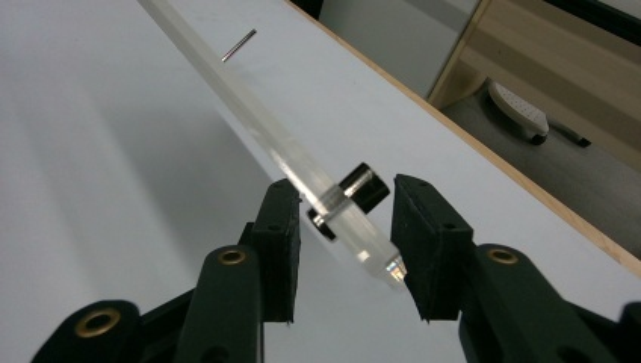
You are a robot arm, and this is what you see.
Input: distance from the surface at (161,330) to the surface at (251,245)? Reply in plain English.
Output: Estimated: 2.4 cm.
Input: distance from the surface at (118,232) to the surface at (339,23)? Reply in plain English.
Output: Estimated: 170.3 cm.
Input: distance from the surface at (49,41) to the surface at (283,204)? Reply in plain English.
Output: Estimated: 43.4 cm.
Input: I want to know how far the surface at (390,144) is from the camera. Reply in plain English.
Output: Roughly 38.1 cm.
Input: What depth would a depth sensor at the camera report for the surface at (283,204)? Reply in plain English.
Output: Depth: 8.8 cm.
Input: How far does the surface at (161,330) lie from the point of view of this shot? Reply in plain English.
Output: Depth: 6.2 cm.
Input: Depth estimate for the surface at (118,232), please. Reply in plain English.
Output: 23.7 cm, roughly.
